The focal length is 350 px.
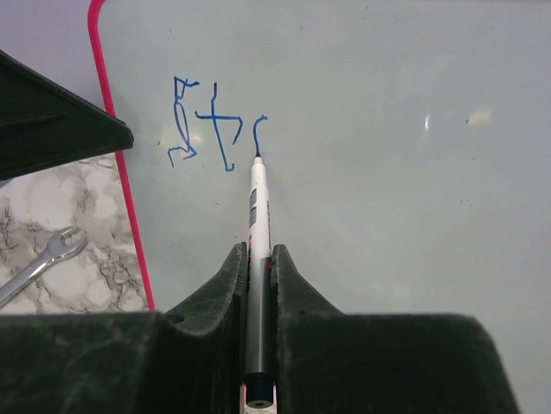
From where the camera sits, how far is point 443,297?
22.9 centimetres

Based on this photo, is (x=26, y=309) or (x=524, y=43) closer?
(x=524, y=43)

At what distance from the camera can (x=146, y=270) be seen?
0.257 meters

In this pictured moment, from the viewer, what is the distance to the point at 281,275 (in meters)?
0.111

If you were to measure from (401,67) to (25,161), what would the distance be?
191mm

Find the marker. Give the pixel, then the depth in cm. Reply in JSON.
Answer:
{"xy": [258, 197], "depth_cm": 16.7}

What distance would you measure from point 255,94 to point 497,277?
0.187m

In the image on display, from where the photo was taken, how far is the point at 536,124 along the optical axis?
0.172 meters

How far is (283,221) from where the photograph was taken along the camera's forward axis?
0.724 feet

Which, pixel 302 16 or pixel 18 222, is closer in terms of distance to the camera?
pixel 302 16

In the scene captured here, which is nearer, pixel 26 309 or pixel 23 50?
pixel 26 309

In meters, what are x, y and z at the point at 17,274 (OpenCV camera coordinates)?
(-0.297, 0.077, 0.395)

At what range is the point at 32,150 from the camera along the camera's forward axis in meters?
0.169

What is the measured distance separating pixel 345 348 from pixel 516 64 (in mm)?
186

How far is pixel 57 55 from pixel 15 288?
0.368m

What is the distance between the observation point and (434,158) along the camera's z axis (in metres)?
0.187

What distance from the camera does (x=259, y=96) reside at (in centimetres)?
18.7

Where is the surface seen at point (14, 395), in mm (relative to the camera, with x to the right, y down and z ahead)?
(-24, 17, 31)
